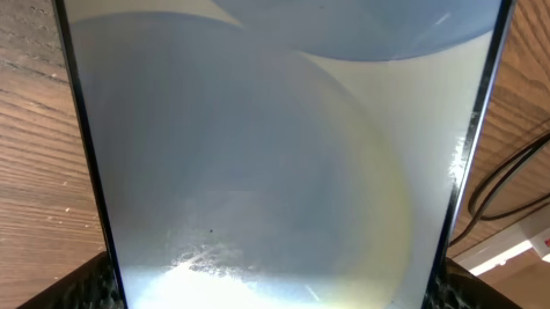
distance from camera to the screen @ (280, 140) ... 71 mm
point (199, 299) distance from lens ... 90 mm
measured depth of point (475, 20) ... 59 mm
